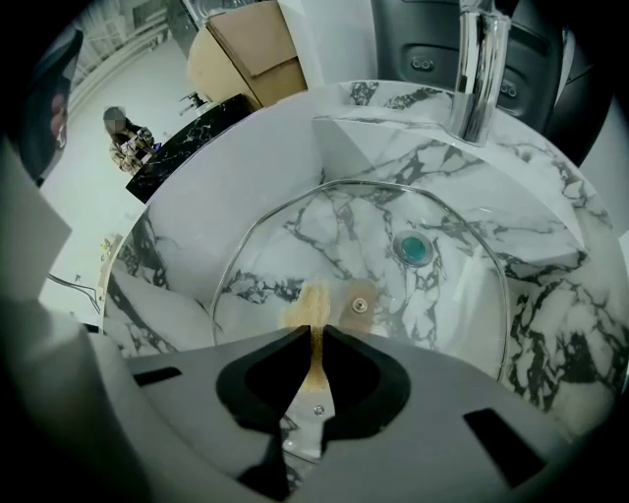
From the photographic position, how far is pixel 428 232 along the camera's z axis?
0.19 metres

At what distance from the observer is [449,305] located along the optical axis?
0.467 ft

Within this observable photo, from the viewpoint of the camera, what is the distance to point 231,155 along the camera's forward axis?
5.47 inches

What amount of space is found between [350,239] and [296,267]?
3.56 inches

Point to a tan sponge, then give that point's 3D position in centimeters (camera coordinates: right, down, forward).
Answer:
(312, 307), at (-0.4, 4.6, 11.8)

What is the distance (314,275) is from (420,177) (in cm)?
18.4

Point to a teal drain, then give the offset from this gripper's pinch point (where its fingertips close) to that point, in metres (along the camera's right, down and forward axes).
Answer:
(415, 249), offset (0.146, -0.059, 0.080)

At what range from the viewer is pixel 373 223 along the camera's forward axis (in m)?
0.22

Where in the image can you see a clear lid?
(324, 230)

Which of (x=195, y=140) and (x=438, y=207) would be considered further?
(x=195, y=140)

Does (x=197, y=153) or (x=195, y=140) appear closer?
(x=197, y=153)

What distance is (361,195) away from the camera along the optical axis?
24.9 centimetres

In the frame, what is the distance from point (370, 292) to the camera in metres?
0.17

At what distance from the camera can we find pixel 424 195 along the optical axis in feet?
0.51

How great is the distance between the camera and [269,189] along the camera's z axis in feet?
0.67

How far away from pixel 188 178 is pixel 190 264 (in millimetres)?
110

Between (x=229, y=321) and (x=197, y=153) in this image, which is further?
(x=229, y=321)

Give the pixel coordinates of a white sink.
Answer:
(550,324)

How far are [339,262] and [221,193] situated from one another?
0.580 feet

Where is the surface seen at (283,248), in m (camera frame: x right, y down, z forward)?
(-0.053, -0.008, 0.234)

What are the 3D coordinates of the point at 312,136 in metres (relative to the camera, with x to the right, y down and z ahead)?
(-0.007, -0.181, 0.195)
